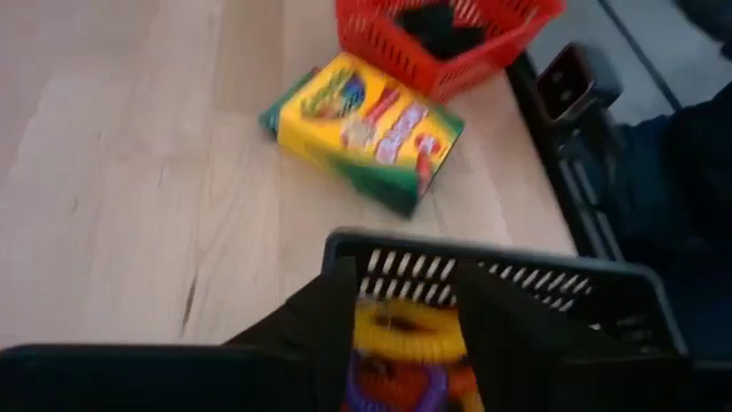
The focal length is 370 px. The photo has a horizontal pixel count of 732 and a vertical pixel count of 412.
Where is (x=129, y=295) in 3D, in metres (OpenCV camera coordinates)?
(-0.115, 0.041, 0.176)

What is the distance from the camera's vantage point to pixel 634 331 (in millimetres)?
172

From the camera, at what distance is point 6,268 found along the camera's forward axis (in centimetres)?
17.2

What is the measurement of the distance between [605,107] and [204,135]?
0.885ft

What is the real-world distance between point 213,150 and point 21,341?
12.8 centimetres

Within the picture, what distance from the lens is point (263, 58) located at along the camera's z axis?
0.907ft

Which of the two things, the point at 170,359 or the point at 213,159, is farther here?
the point at 213,159

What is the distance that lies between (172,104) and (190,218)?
87mm

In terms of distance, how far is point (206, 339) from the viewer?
0.173m

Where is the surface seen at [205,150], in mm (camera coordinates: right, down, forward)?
(-100, -37, 226)

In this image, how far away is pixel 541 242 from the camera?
24.1 cm

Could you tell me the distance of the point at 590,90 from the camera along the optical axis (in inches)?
9.73

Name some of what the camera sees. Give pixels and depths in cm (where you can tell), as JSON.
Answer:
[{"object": "red basket", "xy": [446, 36], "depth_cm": 29.2}, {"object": "yellow ring", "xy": [408, 327]}, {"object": "black basket", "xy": [595, 291], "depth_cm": 18.5}, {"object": "crayon box", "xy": [363, 118], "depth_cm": 22.7}, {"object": "purple ring", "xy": [383, 394]}]

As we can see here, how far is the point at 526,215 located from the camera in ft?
0.819

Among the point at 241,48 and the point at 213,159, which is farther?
the point at 241,48

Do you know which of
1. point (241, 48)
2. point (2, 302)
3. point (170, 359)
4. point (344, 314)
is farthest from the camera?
point (241, 48)

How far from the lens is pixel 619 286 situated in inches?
7.05

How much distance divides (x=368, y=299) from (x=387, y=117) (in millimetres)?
115
